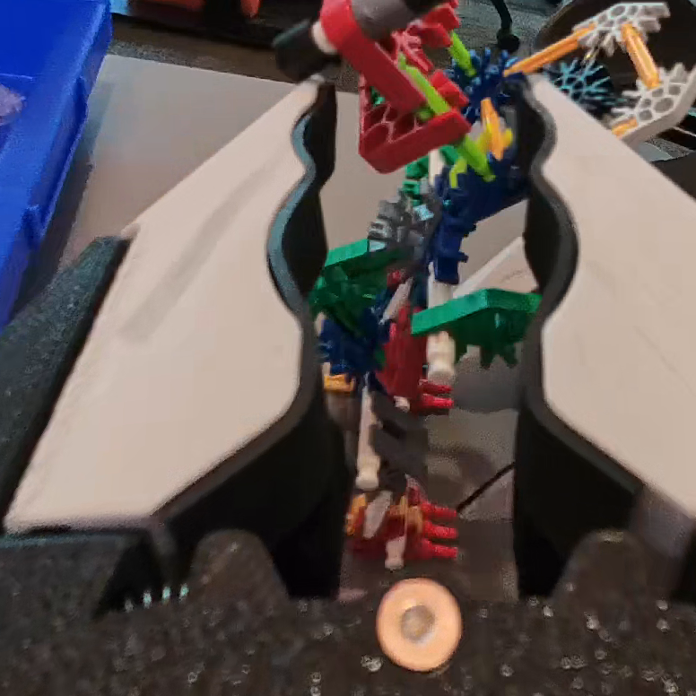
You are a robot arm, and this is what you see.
[INFO] pixel (508, 331) depth (from camera) (millimetres): 176
[INFO] pixel (331, 506) z distance from camera (millimetres): 261
[INFO] range to pixel (78, 445) (millimetres): 76
[INFO] pixel (13, 123) camera distance (millimetres): 281
[INFO] pixel (505, 686) z distance from camera (millimetres): 55
[INFO] range pixel (78, 445) to pixel (505, 686) (millimetres): 43
[INFO] camera depth of pixel (351, 475) (millimetres): 268
[INFO] range to pixel (610, 48) (millimetres): 157
